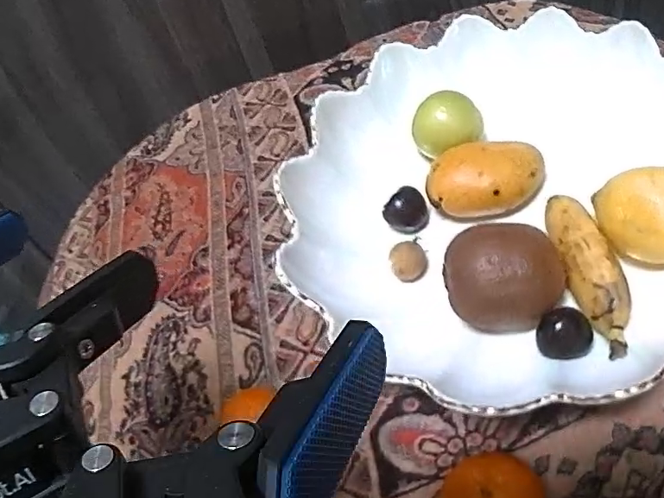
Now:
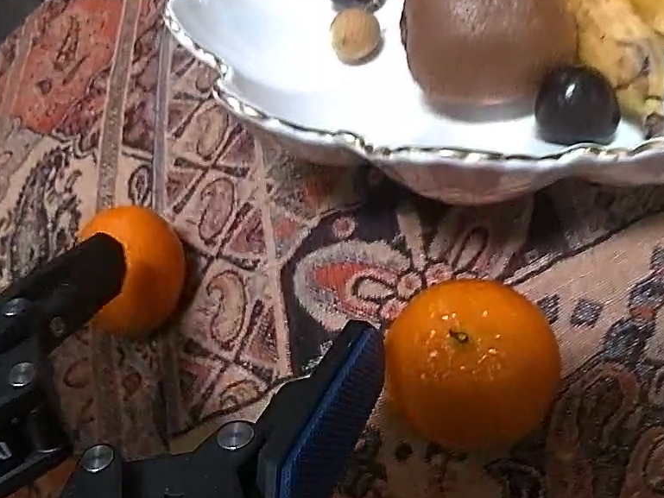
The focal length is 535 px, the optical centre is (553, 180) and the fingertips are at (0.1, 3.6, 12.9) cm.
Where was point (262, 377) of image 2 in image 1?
out of view
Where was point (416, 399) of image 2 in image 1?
out of view
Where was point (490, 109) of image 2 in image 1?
[506, 331]
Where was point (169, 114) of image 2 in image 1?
[269, 302]
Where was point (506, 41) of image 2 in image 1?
[515, 298]
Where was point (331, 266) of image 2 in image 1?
[403, 430]
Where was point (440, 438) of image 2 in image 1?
out of view
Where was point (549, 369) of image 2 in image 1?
out of view
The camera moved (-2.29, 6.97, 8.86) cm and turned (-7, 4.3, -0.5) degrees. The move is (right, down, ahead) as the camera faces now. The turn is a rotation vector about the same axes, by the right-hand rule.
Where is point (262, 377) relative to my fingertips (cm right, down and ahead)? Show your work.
Match in image 1: out of view, so can't triangulate
Estimated depth: about 14.3 cm
Right of the camera: about -9.3 cm
Down from the camera: about 6.3 cm
From the fingertips = (right, down, depth) - fingertips = (-9.3, 6.3, 14.3) - (0.1, 3.6, 12.9) = (-9.4, 2.7, 1.4) cm
If I closed now, would that point be between the fingertips? no
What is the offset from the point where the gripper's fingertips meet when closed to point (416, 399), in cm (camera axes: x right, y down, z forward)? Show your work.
Match in image 1: out of view, so can't triangulate
Estimated depth: about 11.9 cm
Right of the camera: about -3.3 cm
Down from the camera: about 5.3 cm
From the fingertips = (right, down, depth) - fingertips = (-3.3, 5.3, 11.9) - (0.1, 3.6, 12.9) = (-3.4, 1.7, -1.0) cm
If I closed now, would that point be between the fingertips? maybe
